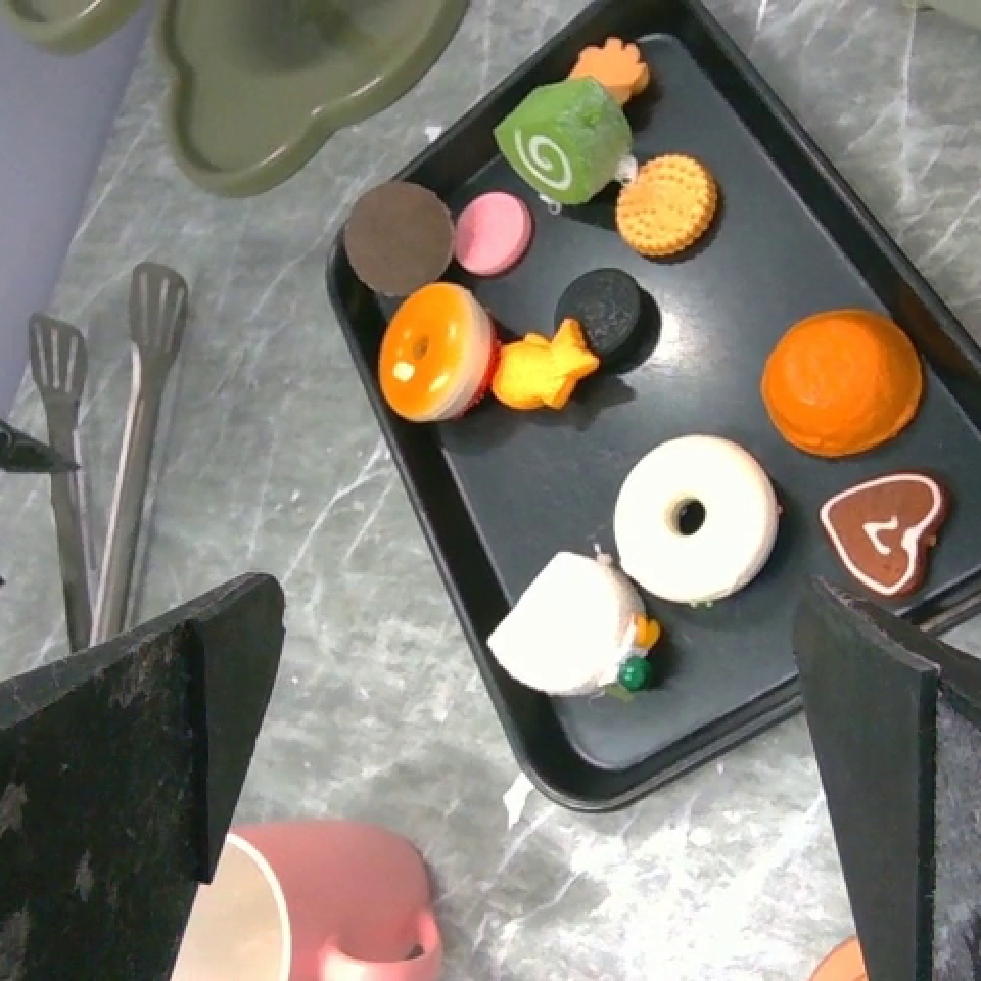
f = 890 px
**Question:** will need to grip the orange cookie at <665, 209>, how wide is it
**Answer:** 49 mm

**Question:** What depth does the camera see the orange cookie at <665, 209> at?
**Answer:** 410 mm

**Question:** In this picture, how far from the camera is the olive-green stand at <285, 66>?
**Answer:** 572 mm

